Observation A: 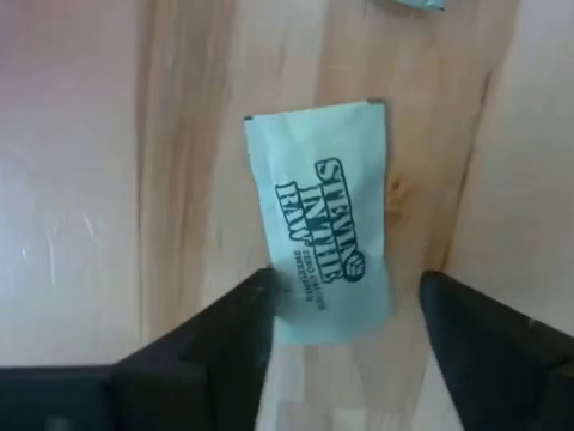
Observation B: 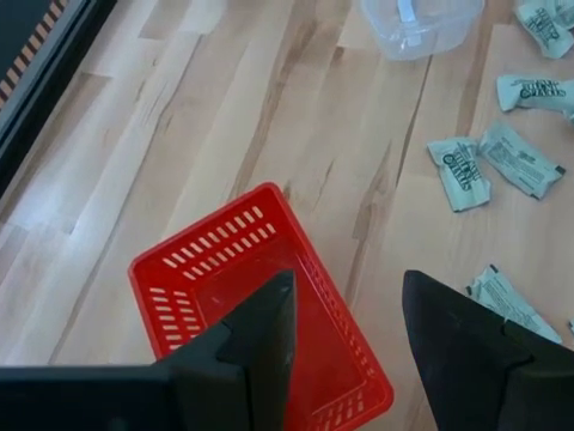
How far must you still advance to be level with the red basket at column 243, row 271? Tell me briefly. 16.6 cm ahead.
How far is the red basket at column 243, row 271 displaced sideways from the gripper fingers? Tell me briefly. Estimate: 6.5 cm to the left.
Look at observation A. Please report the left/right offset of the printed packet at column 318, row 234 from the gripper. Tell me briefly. Probably 0.9 cm to the left.
